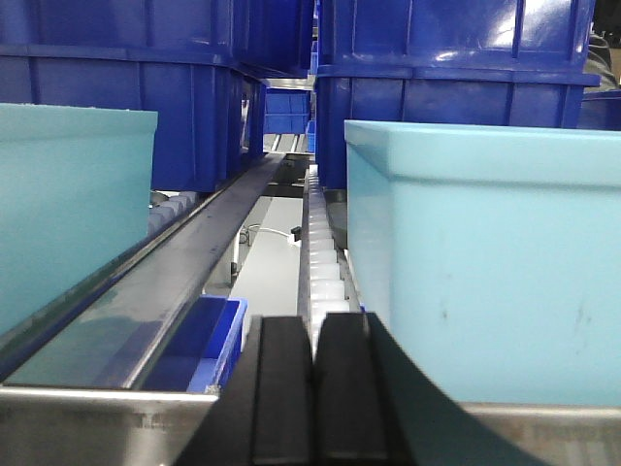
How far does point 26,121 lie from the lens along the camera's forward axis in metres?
0.24

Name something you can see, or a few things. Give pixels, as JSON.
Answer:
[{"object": "small blue tray", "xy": [205, 335]}]

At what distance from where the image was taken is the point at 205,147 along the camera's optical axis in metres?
0.60

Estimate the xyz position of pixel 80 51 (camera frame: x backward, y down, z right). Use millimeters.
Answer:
(-560, -191, -265)

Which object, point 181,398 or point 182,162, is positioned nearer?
point 181,398

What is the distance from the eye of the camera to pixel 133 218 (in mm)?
397

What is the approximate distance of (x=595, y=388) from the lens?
21.1 centimetres

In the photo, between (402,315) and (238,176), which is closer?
(402,315)

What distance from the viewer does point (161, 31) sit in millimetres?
587

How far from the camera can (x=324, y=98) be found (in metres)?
0.64

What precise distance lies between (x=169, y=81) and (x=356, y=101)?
0.763 feet

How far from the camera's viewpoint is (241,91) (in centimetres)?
69.8

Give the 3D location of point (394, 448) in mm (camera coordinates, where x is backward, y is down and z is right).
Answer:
(-71, 34, 12)

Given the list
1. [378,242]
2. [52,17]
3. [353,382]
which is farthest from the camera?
[52,17]

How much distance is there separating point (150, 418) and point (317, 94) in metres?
0.55

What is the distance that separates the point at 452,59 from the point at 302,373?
585 mm

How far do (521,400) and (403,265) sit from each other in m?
0.09

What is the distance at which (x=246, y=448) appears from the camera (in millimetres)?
71
